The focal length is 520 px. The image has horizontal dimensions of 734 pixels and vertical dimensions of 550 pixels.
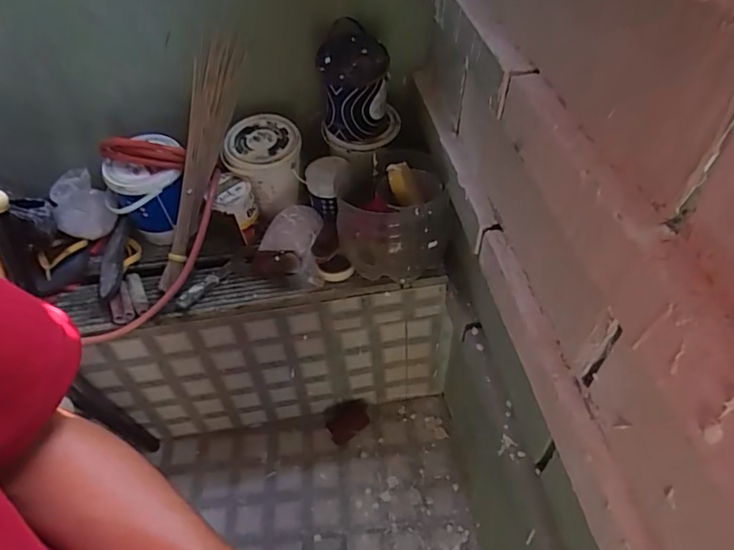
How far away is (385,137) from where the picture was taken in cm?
119.1

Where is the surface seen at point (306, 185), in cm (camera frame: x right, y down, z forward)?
(-14.0, -20.5, 119.8)

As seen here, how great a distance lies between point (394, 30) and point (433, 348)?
2.509 feet

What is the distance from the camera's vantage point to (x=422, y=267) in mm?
1073

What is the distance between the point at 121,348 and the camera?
1168mm

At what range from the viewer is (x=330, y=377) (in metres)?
1.384

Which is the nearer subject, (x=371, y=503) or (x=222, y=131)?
(x=222, y=131)

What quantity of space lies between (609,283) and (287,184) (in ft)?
2.691

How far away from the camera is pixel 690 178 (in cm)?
43.6

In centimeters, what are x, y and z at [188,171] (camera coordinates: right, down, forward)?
(-38.7, -22.3, 113.0)

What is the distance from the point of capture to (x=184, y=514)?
1.047ft

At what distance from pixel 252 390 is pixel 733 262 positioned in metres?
1.177

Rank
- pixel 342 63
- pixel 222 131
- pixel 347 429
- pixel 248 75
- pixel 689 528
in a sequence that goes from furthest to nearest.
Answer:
pixel 347 429 → pixel 248 75 → pixel 222 131 → pixel 342 63 → pixel 689 528

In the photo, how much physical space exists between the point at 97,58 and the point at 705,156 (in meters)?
1.220

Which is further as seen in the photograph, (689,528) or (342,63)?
(342,63)

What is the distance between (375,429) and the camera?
58.48 inches

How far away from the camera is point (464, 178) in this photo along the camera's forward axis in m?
0.983

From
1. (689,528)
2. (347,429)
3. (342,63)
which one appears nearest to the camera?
(689,528)

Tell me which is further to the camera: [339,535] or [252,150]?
[339,535]

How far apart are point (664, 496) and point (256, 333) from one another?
2.897 feet

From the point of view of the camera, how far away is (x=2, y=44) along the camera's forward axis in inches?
44.65

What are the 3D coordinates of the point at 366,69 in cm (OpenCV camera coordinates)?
(-0.2, -41.1, 104.0)

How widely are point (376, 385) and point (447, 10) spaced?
0.948m
